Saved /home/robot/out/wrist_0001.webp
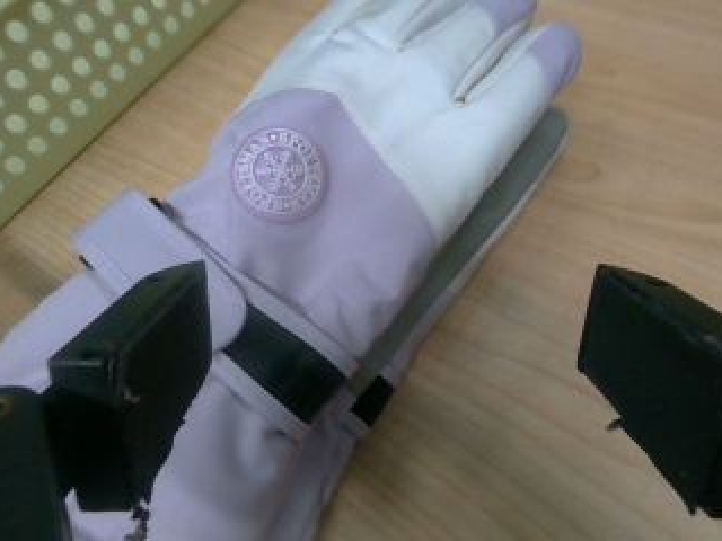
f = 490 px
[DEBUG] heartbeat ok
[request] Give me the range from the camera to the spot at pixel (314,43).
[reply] Maybe 0.176 m.
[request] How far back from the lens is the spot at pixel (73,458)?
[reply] 0.065 m from the camera.
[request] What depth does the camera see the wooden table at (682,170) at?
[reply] The depth is 0.215 m.
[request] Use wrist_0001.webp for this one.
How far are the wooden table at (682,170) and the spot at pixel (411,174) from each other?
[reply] I get 0.142 m.
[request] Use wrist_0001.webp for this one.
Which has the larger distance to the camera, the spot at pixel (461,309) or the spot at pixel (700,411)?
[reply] The spot at pixel (461,309) is deeper.
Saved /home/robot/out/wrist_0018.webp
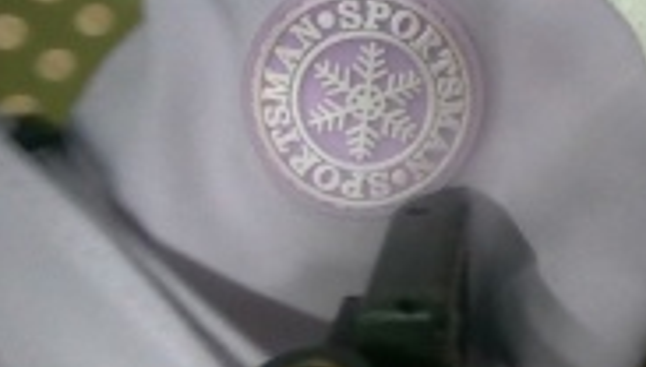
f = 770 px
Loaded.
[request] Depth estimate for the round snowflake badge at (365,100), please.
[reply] Roughly 0.096 m from the viewpoint.
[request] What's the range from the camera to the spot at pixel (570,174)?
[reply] Depth: 0.082 m.
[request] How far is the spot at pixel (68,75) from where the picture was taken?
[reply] Looks like 0.218 m.
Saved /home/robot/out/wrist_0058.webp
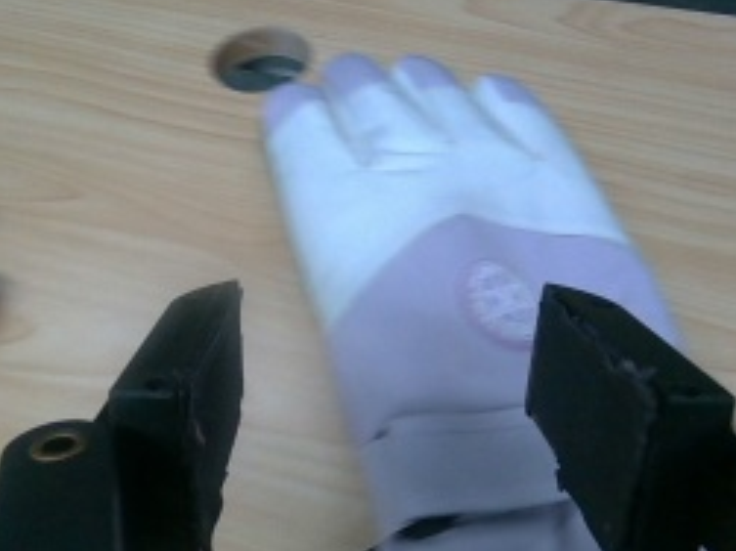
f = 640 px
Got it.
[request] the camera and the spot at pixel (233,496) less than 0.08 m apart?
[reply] No
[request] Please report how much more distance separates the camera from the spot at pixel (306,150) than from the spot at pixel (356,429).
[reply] It's 0.049 m farther away.
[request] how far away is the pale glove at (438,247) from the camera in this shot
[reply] About 0.197 m from the camera.
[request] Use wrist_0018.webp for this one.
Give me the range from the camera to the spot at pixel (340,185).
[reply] Somewhere near 0.097 m.
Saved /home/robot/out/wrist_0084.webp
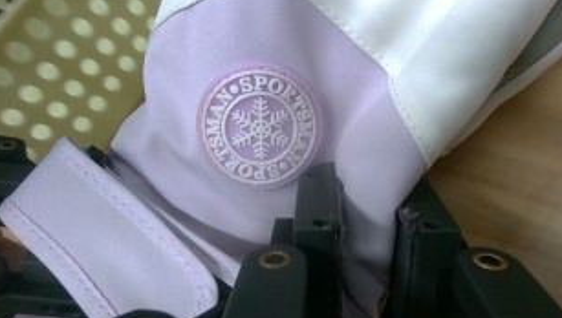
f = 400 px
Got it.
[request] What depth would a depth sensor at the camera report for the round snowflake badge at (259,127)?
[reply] I'd say 0.090 m.
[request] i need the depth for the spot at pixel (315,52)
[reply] 0.088 m.
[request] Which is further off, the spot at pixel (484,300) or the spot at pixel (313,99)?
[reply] The spot at pixel (313,99) sits farther back.
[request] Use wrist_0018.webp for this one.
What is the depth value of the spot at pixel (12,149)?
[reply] About 0.105 m from the camera.
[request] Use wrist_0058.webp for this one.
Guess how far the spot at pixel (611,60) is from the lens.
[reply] I'd say 0.307 m.
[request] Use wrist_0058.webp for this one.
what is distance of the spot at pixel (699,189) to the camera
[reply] Around 0.260 m.
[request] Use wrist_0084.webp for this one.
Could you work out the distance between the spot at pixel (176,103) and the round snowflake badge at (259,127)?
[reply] That's roughly 0.020 m.
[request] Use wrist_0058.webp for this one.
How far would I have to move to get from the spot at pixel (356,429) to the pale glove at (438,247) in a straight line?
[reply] My estimate is 0.060 m.
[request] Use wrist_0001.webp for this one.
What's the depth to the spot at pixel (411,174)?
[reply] The spot at pixel (411,174) sits about 0.148 m away.
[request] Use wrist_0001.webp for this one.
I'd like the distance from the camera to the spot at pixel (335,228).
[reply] Depth: 0.145 m.
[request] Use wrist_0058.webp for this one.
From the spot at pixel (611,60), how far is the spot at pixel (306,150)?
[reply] Around 0.163 m.
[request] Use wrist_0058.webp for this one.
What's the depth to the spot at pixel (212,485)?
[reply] Somewhere near 0.078 m.
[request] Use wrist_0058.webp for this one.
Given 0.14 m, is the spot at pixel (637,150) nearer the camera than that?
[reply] No
